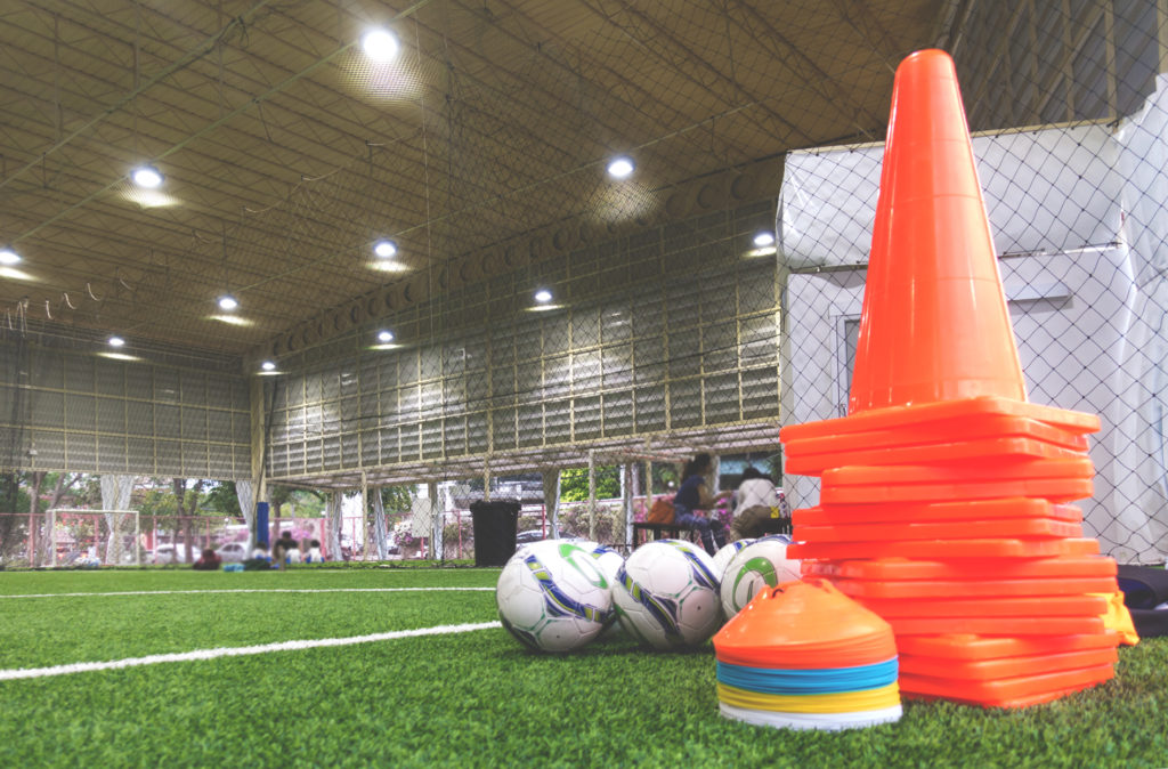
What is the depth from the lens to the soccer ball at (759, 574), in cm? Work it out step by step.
Edges: (722, 608), (799, 563)
Physical size across the view ≈ 31.1 cm
Size in pixels = √((799 − 722)² + (608 − 563)²) = 89 px
Focal length ≈ 840 px
Distance = focal length × physical size / size in pixels = 840 × 31.1 / 89 = 293.5 cm
